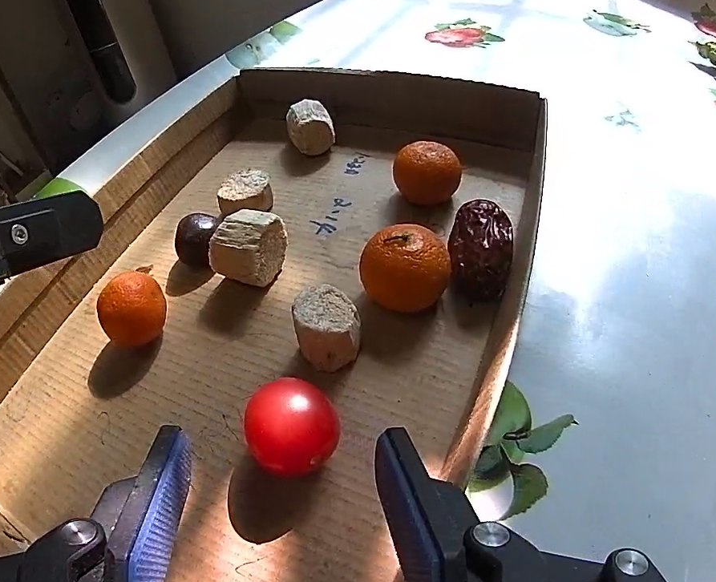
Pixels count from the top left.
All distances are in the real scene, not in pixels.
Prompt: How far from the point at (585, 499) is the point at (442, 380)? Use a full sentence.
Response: Between the point at (442, 380) and the point at (585, 499), the distance is 68 millimeters.

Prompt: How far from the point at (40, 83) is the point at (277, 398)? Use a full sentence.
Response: Between the point at (277, 398) and the point at (40, 83), the distance is 2026 millimeters.

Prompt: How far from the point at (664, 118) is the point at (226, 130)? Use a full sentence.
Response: Between the point at (226, 130) and the point at (664, 118), the distance is 310 millimeters.

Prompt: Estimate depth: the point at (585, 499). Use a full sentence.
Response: From where the picture was taken, the point at (585, 499) is about 142 millimeters away.

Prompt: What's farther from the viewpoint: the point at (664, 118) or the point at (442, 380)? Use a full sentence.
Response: Of the point at (664, 118) and the point at (442, 380), the camera is farther from the point at (664, 118).

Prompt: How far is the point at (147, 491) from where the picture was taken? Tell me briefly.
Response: The point at (147, 491) sits 82 millimeters from the camera.

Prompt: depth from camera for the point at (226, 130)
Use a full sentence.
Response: The estimated depth of the point at (226, 130) from the camera is 309 millimeters.

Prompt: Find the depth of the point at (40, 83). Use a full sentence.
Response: From the look of it, the point at (40, 83) is 1527 millimeters from the camera.

